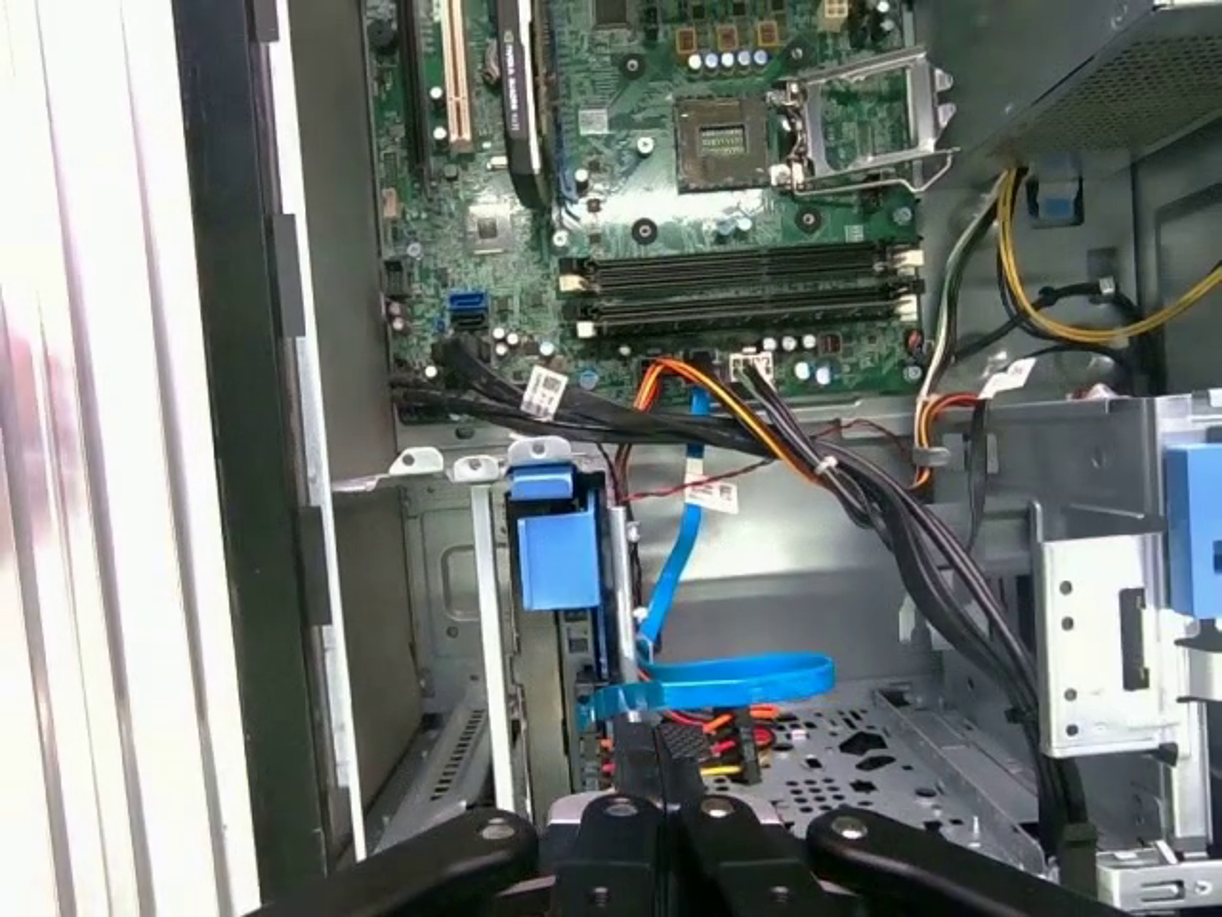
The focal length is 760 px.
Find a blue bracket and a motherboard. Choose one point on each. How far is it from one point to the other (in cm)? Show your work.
Blue bracket: at (1190, 467), depth ≈ 19.7 cm
Motherboard: at (621, 182), depth ≈ 34.6 cm
Offset in the image plane ≈ 19.6 cm
Depth offset = 34.6 - 19.7 = 14.9 cm
Total distance = sqrt(offset in the image plane^2 + depth offset^2) = sqrt(19.6^2 + 14.9^2) = 24.6 cm
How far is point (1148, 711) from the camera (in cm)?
20.9
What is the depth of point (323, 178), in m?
0.268
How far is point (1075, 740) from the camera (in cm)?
20.9
